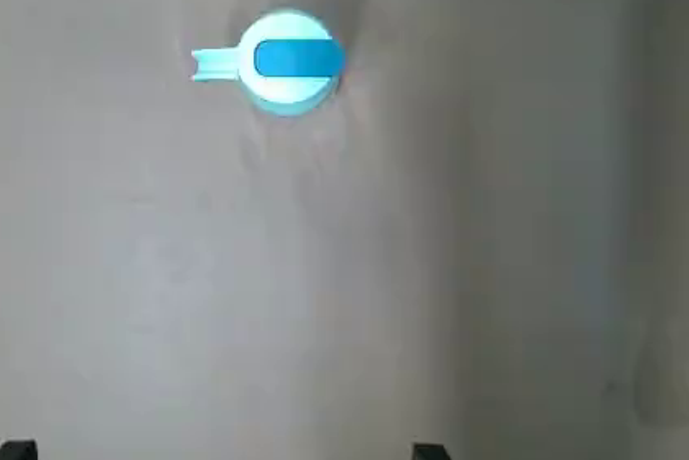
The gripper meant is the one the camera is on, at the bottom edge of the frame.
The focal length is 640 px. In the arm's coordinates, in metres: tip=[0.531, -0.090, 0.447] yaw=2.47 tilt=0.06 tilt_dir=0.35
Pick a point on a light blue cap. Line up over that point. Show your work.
Light blue cap: pixel (287, 59)
Spot straight below the gripper: (277, 216)
Gap right in the image ≈ 0.010 m
Gap up in the image ≈ 0.121 m
Image right, in the arm's axes = (cos(yaw), sin(yaw)) = (cos(2.47), sin(2.47)) = (-0.783, 0.622)
Image up, in the arm's axes = (-sin(yaw), cos(yaw)) = (-0.622, -0.783)
Move = gap right × image right + gap up × image up = 0.010 × (-0.783, 0.622) + 0.121 × (-0.622, -0.783) = (-0.083, -0.089) m
Goal = tip + move = (0.531, -0.090) + (-0.083, -0.089) = (0.448, -0.179) m
Distance to move = √((-0.083)² + (-0.089)²) = 0.122 m
Lined up before the move (within 0.02 m)? 0.122 ≥ 0.02, so no
